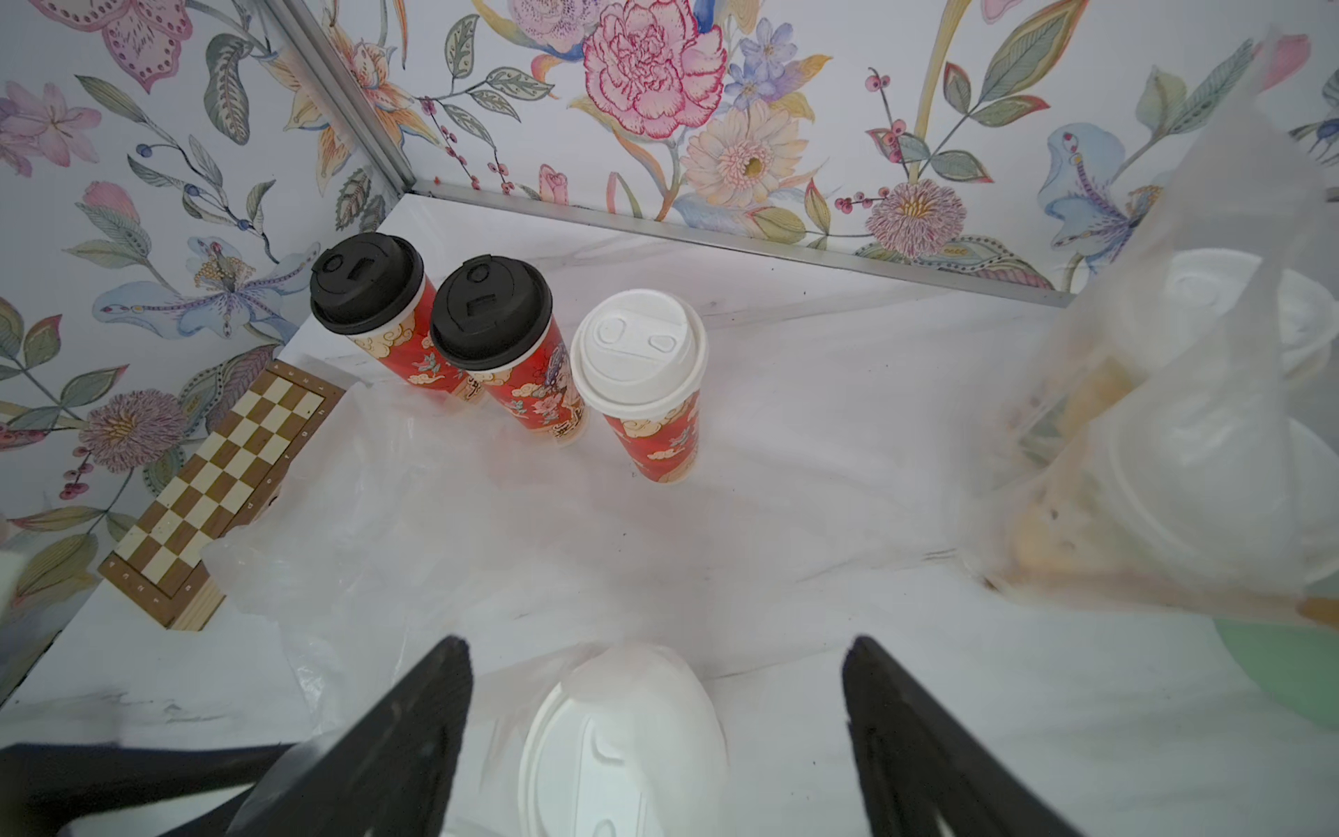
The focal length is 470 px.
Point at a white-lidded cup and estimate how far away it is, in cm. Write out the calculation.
Location: (639, 344)
Endpoints: (572, 377), (698, 390)
Span in pixels = sqrt((698 - 572)^2 + (390 - 377)^2) = 127 px
Physical span: about 7.9 cm
Distance from the camera = focal length * physical span / span in pixels = 470 * 7.9 / 127 = 29.2 cm
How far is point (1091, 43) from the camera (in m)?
0.343
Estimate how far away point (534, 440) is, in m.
0.473
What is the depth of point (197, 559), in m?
0.440
